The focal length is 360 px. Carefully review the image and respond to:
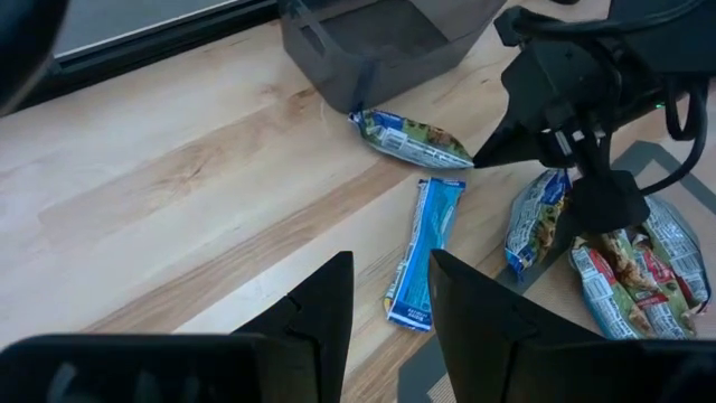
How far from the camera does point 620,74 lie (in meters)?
0.221

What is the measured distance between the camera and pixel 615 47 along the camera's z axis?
0.219 metres

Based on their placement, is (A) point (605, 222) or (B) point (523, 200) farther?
(B) point (523, 200)

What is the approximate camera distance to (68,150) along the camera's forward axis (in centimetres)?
29.1

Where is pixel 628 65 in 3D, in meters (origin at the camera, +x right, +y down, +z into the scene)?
(0.164, -0.086, 0.219)

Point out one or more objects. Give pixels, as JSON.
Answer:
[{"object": "blue bar", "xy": [425, 252]}]

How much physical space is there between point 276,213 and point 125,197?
0.118m

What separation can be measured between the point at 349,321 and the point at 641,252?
342 mm

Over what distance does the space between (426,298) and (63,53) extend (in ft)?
1.205

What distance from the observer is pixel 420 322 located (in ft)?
0.898

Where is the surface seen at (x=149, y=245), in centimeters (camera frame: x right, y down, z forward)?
(-16.0, 3.0, 27.2)

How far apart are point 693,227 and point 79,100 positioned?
1.992 ft

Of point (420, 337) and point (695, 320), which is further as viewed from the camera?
point (695, 320)

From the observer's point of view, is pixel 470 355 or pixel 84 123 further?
pixel 84 123

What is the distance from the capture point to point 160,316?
25.5 centimetres

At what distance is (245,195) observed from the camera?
303 millimetres

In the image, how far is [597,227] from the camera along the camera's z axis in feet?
0.832

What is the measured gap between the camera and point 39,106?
0.301 m
